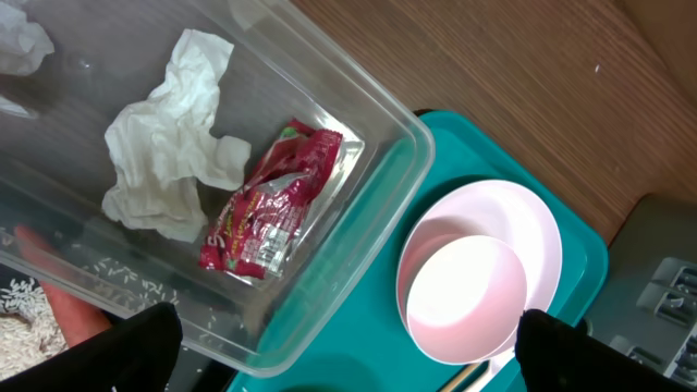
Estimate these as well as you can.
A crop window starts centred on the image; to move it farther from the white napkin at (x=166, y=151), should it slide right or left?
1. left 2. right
2
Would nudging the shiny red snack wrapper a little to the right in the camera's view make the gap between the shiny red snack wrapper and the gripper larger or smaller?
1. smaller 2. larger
1
